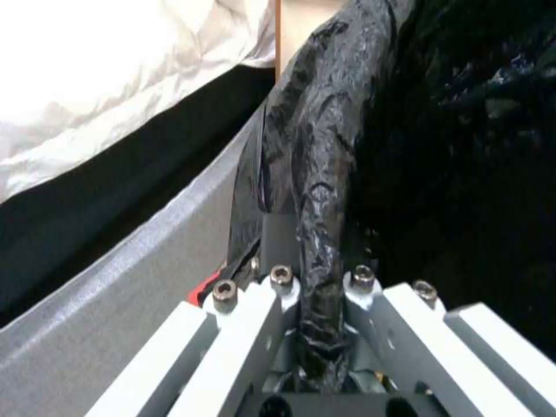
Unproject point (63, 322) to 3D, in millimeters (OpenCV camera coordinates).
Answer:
(-299, 120, 392)

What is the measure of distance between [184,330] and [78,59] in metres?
0.369

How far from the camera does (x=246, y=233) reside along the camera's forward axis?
0.149m

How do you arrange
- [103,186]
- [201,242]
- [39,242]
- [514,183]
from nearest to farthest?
[514,183], [39,242], [103,186], [201,242]

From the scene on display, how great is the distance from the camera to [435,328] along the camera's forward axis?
0.074m

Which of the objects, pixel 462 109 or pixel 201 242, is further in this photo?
pixel 201 242

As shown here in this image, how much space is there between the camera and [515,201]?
0.181 m

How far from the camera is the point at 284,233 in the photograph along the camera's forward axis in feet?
0.372

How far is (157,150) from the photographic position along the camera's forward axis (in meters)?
0.490

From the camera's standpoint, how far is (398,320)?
80 mm

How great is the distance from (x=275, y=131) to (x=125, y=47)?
1.104ft

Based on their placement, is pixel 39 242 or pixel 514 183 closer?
pixel 514 183

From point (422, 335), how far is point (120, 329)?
0.508 meters

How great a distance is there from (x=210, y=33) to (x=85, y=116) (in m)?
0.221

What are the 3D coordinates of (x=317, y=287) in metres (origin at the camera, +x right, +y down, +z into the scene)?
(0.013, 0.019, 0.092)

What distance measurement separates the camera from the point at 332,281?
9.3 centimetres

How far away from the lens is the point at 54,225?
1.239 ft

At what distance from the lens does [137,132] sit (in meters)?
0.451

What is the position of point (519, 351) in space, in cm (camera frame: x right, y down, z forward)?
(5.9, 2.6, 6.9)

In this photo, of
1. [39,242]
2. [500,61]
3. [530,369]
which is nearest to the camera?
[530,369]

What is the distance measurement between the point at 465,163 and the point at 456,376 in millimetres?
157

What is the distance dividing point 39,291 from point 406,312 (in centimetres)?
47.3

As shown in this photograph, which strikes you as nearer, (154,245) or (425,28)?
(425,28)
